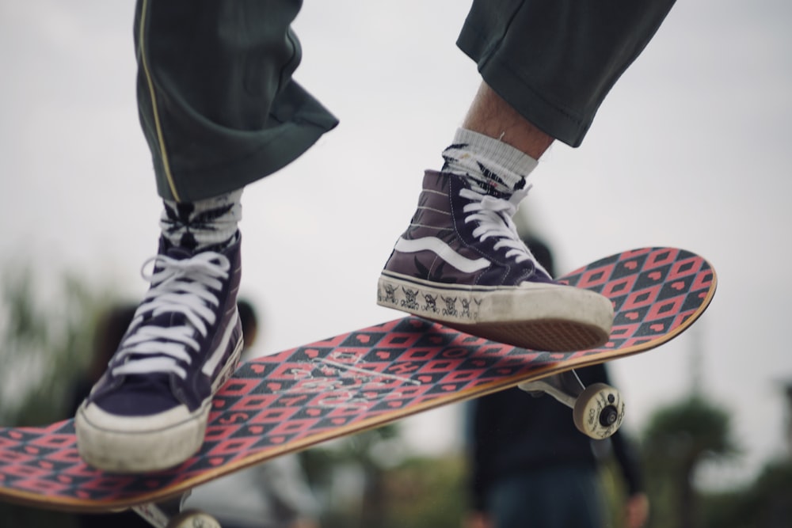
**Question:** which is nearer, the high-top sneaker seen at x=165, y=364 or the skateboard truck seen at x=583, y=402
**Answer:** It's the high-top sneaker.

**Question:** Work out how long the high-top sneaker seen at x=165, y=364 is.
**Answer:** Around 0.28 meters, longest side.

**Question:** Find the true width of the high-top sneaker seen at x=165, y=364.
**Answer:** Approximately 0.11 meters.

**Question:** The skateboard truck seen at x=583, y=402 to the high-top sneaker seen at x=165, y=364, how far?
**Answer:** I'd say 0.54 meters.

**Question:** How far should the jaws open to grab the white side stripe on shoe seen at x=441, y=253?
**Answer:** I'd put it at 0.02 meters.

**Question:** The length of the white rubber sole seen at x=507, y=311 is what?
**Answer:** Approximately 0.27 meters.

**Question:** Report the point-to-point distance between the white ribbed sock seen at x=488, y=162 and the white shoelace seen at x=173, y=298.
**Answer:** They're about 0.42 meters apart.

